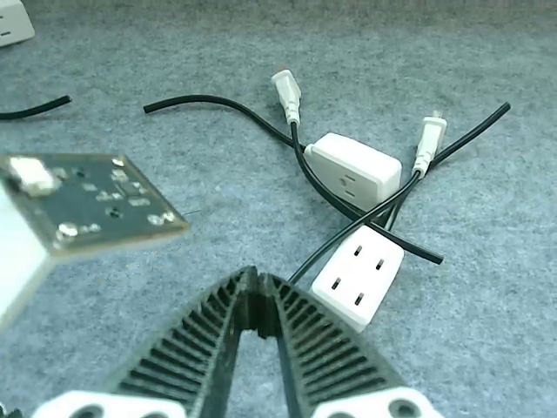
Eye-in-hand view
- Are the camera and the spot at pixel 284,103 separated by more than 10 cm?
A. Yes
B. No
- A. Yes
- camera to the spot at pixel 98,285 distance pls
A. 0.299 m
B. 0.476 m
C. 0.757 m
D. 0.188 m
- D. 0.188 m
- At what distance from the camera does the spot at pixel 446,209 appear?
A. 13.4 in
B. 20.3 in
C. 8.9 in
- C. 8.9 in
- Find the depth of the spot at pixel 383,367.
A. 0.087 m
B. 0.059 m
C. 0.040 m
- A. 0.087 m
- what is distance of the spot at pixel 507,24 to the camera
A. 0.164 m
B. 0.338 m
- B. 0.338 m
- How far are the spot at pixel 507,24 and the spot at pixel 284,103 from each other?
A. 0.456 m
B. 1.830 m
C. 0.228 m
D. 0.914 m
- C. 0.228 m
